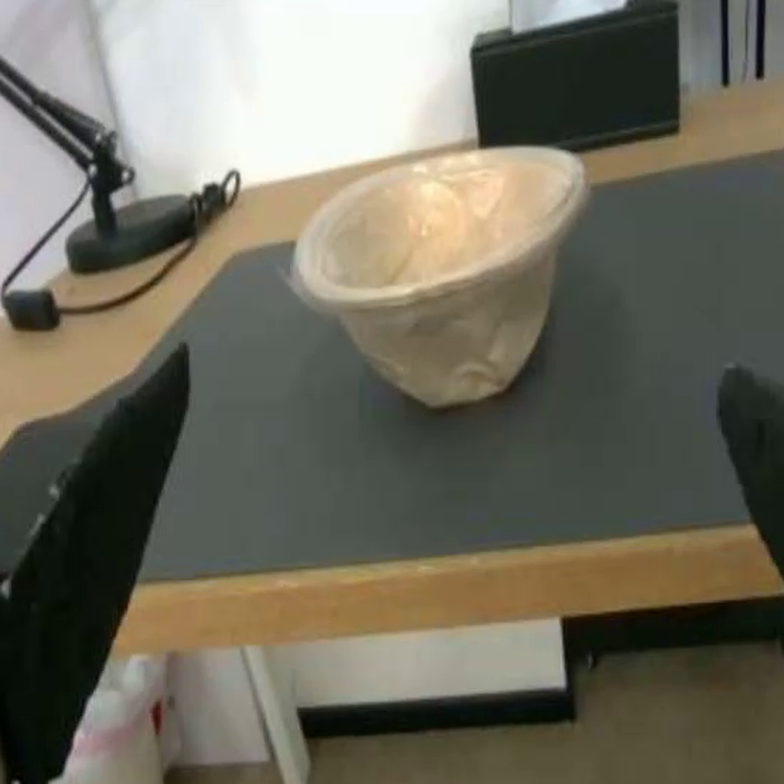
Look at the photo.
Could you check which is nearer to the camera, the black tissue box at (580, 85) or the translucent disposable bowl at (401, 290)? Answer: the translucent disposable bowl
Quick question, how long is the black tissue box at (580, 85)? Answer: ~0.196 m
